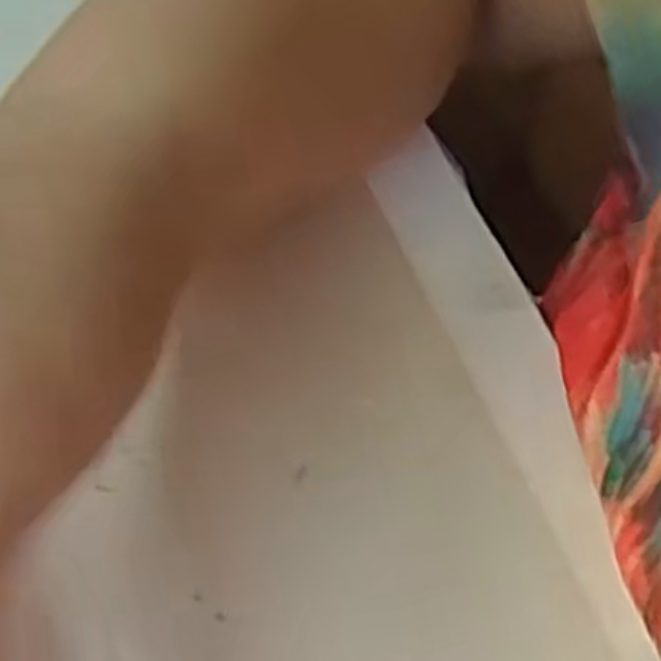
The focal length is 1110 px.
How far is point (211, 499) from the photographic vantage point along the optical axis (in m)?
0.23

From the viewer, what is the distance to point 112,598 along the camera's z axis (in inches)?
8.24

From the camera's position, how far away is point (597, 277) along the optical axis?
0.28 m

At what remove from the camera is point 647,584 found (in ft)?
0.71

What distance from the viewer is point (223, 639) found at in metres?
0.21

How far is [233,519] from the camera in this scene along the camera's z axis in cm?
22.7

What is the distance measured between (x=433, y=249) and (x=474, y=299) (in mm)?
16

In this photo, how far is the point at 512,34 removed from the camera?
1.022 ft

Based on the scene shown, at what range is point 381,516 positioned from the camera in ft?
0.78

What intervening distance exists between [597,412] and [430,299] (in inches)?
2.11

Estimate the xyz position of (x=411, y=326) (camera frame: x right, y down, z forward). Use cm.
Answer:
(1.9, -0.1, 27.2)

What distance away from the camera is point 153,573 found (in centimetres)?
21.5

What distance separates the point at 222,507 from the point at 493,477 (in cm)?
6.1

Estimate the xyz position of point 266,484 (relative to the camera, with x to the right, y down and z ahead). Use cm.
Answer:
(-1.4, 3.3, 23.5)

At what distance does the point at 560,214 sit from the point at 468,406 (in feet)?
1.23

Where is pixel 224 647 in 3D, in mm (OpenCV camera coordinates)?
(-20, 61, 208)
